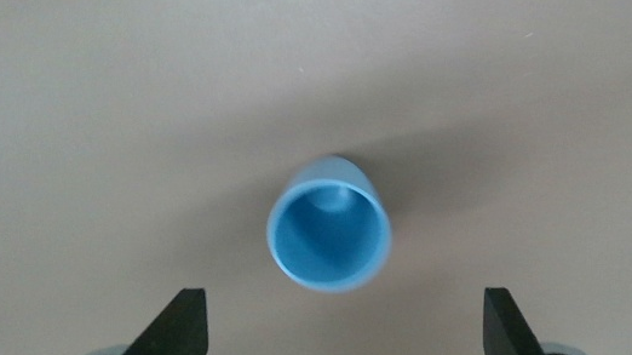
* **L/R of the blue cup at (328, 223) w.r.t. gripper:** left
* **the blue cup at (328, 223) approach-axis distance ahead of gripper (centimetres):** 23.4
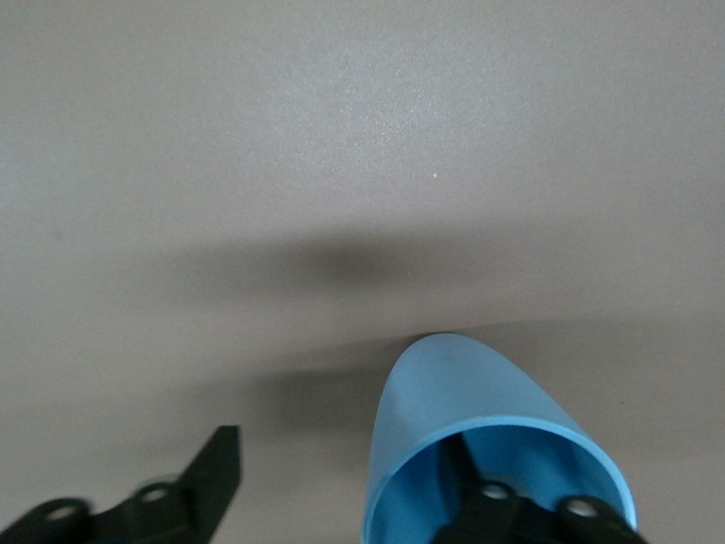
* **L/R of the blue cup at (451, 385) w.r.t. gripper:** right
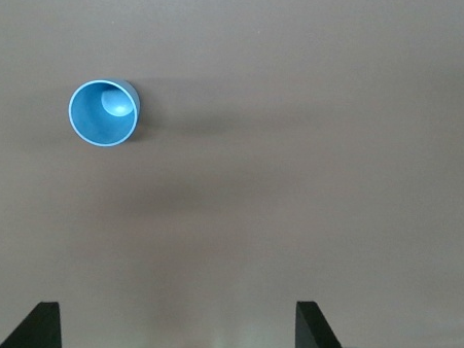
* **L/R of the blue cup at (104, 107) w.r.t. gripper:** left
